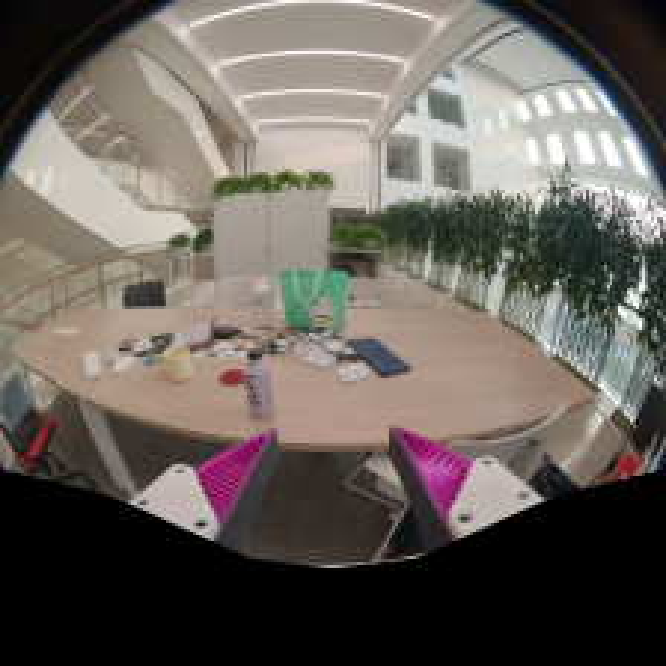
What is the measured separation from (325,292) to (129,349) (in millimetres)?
918

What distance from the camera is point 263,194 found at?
9.990ft

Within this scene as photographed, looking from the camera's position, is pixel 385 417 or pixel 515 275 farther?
pixel 515 275

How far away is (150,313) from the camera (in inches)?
53.05

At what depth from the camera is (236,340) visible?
102.3 centimetres

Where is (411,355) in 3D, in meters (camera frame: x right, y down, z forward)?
(0.289, 0.089, 0.944)

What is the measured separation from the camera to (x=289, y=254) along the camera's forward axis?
3.341m

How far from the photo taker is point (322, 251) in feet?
11.036

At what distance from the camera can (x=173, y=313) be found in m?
1.351

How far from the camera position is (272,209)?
10.260 feet

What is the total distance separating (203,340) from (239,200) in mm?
2855

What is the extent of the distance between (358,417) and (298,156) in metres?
7.828

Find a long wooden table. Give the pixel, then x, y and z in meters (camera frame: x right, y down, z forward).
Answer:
(447, 373), at (0.384, 0.141, 0.819)

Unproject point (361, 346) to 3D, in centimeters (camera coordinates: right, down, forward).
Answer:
(10.1, 5.6, 98.3)

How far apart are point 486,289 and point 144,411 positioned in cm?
342.7

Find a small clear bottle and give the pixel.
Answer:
(260,385)

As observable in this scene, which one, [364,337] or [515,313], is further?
[515,313]

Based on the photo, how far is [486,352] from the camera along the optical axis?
0.976m

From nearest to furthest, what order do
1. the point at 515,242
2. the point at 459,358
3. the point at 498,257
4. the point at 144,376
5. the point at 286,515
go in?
the point at 144,376 < the point at 459,358 < the point at 286,515 < the point at 515,242 < the point at 498,257
